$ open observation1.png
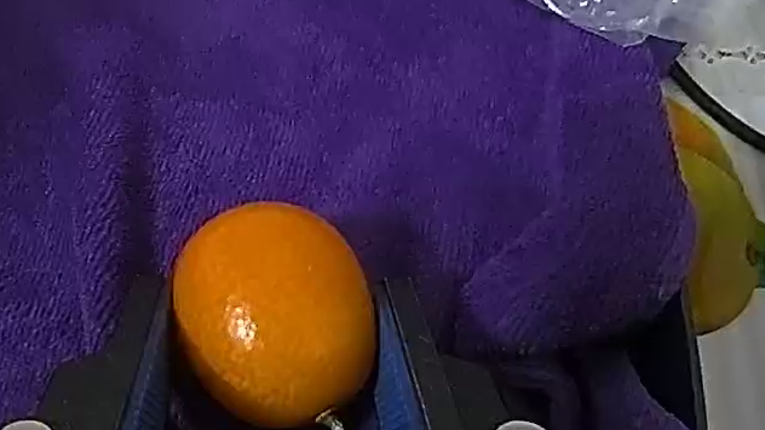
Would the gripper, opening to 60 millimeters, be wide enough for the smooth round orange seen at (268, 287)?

yes

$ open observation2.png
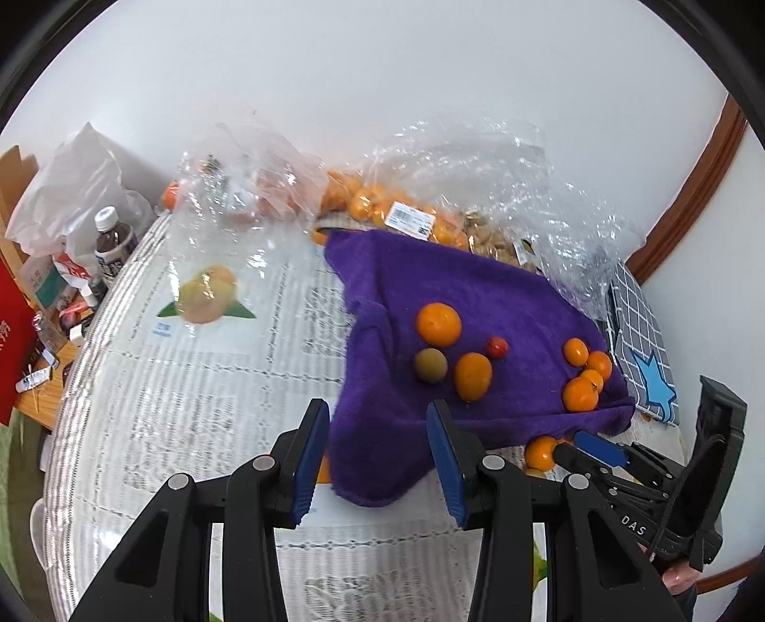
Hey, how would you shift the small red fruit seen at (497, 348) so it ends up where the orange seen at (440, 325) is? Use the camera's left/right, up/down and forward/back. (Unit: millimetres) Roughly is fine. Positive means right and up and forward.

[-62, +22, -18]

